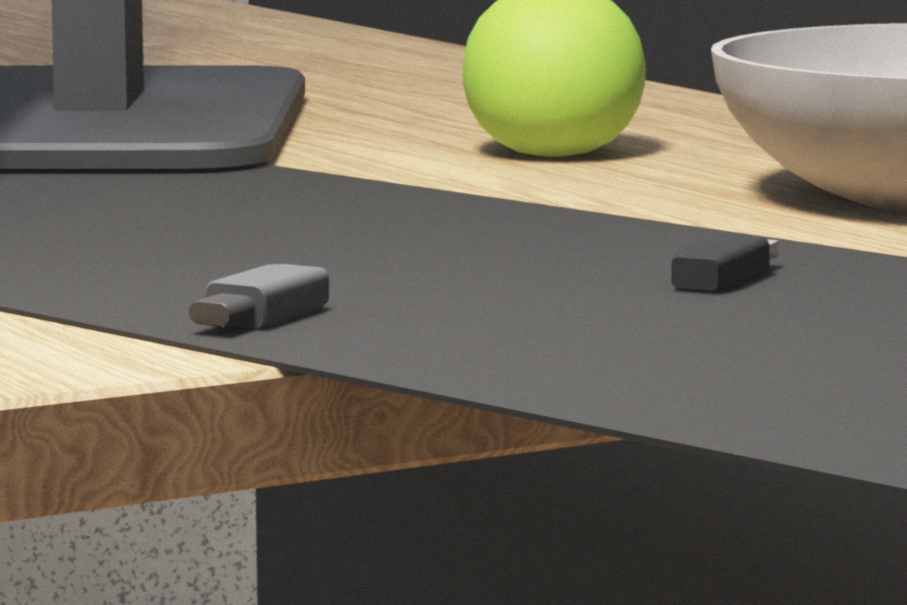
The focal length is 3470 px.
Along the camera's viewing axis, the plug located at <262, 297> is 854 mm out.
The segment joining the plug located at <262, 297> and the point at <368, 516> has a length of 1149 mm.
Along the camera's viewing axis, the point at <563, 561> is 1806 mm out.
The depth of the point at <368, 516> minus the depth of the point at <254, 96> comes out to 764 mm.
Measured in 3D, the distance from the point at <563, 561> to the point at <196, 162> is 728 mm.
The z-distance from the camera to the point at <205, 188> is 1087 mm.
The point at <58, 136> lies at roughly 1132 mm from the camera.
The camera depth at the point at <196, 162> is 1115 mm.
